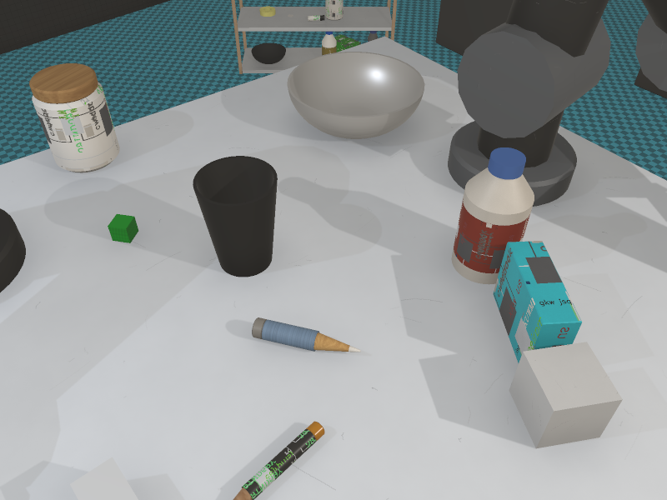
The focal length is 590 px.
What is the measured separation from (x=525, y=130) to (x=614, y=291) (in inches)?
7.04

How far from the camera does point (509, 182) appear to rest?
1.675ft

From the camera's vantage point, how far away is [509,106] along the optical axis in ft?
1.946

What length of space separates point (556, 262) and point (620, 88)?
2235 mm

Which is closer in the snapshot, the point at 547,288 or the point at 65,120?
the point at 547,288

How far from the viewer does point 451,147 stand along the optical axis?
0.691 m

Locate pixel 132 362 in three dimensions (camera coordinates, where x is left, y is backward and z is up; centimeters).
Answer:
(17.1, -50.5, -9.6)

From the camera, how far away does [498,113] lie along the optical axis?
0.606 meters

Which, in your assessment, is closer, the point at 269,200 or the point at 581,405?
the point at 581,405

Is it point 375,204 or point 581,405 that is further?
point 375,204

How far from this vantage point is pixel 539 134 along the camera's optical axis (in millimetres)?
628

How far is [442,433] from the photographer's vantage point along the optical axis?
1.503 ft

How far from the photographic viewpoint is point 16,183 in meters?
0.688

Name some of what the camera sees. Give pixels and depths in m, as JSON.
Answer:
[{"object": "box", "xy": [534, 299], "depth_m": 0.468}, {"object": "marker", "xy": [297, 337], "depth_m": 0.506}, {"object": "block", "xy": [122, 228], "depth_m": 0.602}, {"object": "cube", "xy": [564, 394], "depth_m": 0.423}]

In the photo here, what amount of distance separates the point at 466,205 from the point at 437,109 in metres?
0.318

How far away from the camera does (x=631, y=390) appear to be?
48.7 centimetres

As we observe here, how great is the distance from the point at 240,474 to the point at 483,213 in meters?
0.293

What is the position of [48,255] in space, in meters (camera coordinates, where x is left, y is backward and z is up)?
(0.288, -0.601, -0.005)
